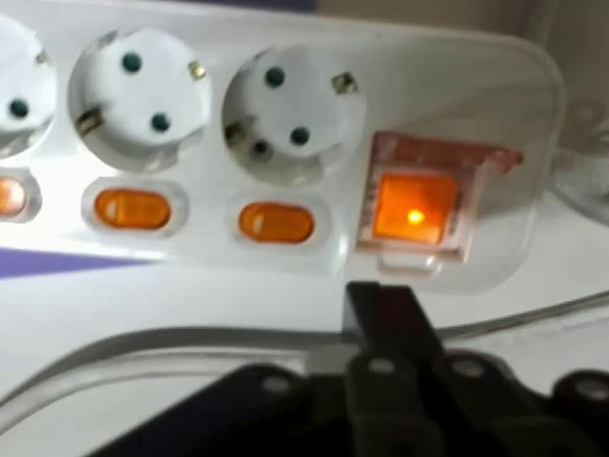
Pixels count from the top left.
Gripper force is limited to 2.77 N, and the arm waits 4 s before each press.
> Taking depth into account, what's the distance between the main switch near (x=414, y=208) and the white power strip near (x=459, y=70)?
4.1 centimetres.
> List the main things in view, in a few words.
power strip, switches, cables, black gripper
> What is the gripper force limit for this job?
The gripper force limit is 2.77 N.
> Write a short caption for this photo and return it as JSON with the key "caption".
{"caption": "A black gripper near a white power strip with a glowing orange switch"}
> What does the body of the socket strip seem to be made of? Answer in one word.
plastic
> Estimate depth: the main switch near (x=414, y=208).
22.6 centimetres.
